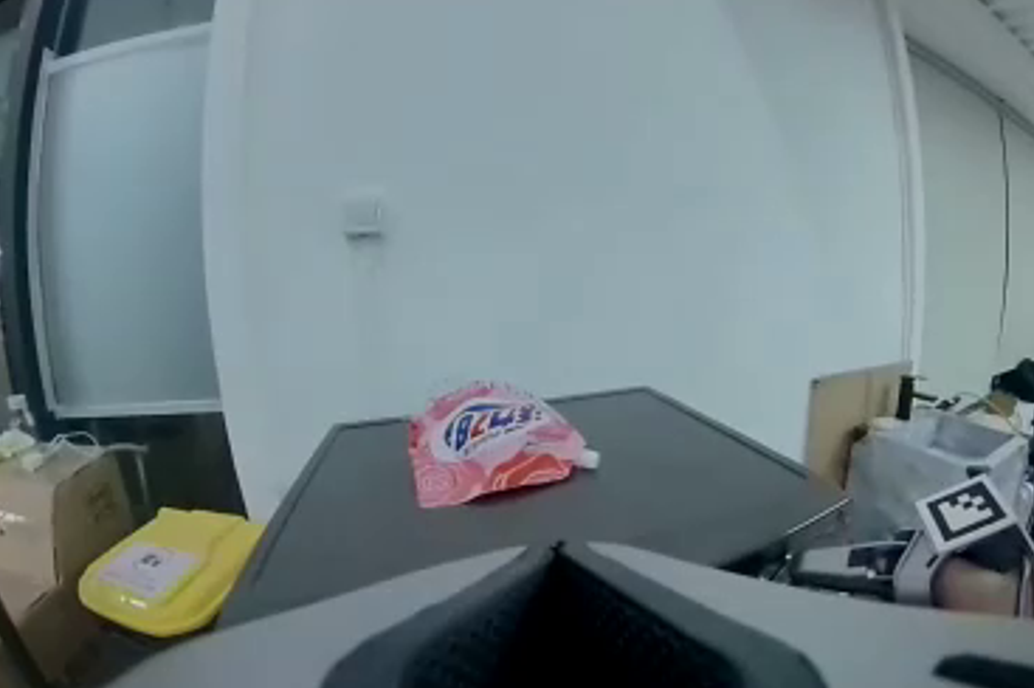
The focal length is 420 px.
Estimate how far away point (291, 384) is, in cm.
90.9
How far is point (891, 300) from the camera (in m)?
1.359
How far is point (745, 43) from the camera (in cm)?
107.7
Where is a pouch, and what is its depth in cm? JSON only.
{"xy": [494, 441], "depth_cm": 51.4}
